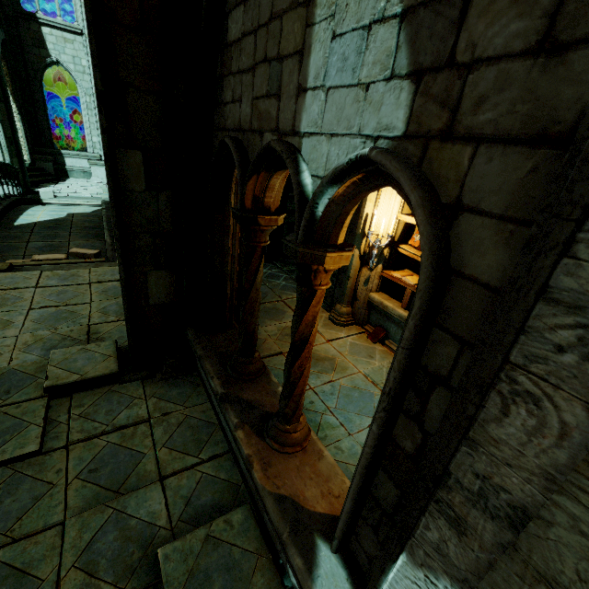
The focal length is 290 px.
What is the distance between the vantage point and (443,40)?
3.59 feet

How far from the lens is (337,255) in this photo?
70.8 inches

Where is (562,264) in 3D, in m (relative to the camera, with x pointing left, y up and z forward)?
(-0.71, 0.08, 0.78)

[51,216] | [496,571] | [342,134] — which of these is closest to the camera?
[496,571]

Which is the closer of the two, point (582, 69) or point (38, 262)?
point (582, 69)

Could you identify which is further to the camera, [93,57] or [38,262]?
[38,262]

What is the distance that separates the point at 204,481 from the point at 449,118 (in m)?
3.53

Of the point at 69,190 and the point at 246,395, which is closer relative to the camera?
the point at 246,395

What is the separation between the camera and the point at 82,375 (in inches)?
150

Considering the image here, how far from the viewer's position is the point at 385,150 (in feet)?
4.16

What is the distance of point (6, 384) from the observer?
12.0ft

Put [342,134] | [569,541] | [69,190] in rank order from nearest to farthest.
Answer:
[569,541] → [342,134] → [69,190]

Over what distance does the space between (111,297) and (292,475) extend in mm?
5344

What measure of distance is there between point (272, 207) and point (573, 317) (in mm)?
2253

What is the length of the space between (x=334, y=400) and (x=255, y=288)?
2307 mm

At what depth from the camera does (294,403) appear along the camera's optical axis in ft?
8.12

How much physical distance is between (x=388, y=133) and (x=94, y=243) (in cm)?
988

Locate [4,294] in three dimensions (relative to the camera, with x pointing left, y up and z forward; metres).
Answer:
(5.49, 0.01, 5.57)

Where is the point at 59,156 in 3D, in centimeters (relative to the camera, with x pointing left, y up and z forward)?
(1371, 802, 1717)

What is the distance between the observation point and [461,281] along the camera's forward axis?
114 centimetres

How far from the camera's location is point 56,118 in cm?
2239

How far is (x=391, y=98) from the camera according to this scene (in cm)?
131

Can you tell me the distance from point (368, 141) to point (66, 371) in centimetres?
447
